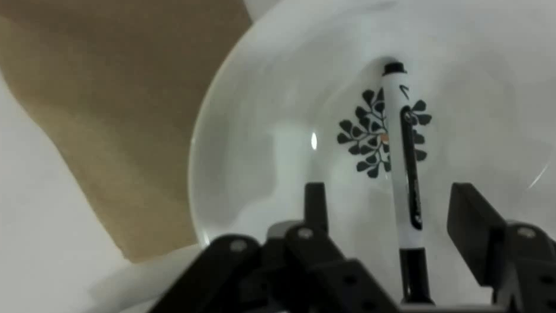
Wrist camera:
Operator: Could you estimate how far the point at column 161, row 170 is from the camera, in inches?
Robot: 8.0
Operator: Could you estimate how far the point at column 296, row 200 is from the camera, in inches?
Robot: 7.7
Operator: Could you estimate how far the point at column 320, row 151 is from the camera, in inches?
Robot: 7.5
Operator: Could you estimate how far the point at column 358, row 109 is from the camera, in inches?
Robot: 7.2
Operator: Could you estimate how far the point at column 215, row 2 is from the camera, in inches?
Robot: 6.8
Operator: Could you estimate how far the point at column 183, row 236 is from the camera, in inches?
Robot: 8.6
